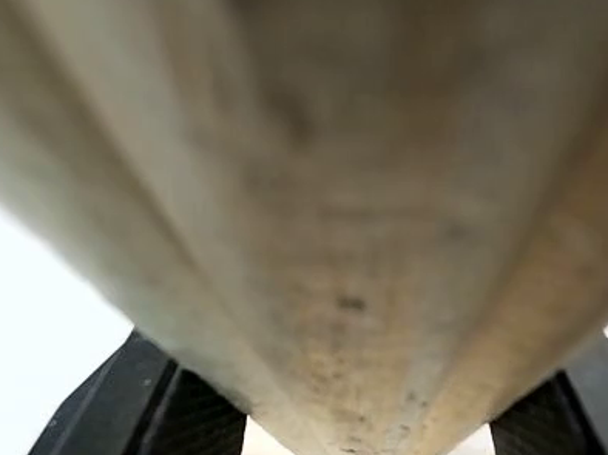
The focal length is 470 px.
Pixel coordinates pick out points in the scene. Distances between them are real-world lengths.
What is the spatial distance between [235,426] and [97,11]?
6.5cm

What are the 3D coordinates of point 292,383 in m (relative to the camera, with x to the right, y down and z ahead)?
(-0.001, 0.022, 0.065)

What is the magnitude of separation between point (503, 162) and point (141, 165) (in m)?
0.030

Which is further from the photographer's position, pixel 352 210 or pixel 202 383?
pixel 202 383

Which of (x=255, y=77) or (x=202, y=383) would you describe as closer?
(x=255, y=77)

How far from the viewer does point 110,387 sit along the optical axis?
0.064 metres

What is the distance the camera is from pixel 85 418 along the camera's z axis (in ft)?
0.202

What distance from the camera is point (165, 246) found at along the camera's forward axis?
0.048 m

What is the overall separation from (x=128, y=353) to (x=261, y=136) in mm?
45

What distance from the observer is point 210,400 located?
0.228ft

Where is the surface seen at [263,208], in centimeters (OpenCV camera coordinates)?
(-0.3, -0.2, 4.1)

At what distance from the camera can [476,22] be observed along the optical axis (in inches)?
1.16

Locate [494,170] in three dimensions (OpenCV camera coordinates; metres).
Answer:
(0.015, -0.004, 0.035)

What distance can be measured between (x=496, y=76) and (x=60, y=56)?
0.100 ft

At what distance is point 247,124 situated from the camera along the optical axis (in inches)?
1.41

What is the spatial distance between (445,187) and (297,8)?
0.017 metres

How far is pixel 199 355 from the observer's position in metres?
0.063

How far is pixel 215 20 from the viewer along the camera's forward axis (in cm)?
3.2

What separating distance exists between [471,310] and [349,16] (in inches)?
1.28

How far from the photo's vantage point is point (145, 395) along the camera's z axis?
0.203 ft

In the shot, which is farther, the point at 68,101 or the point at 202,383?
the point at 202,383
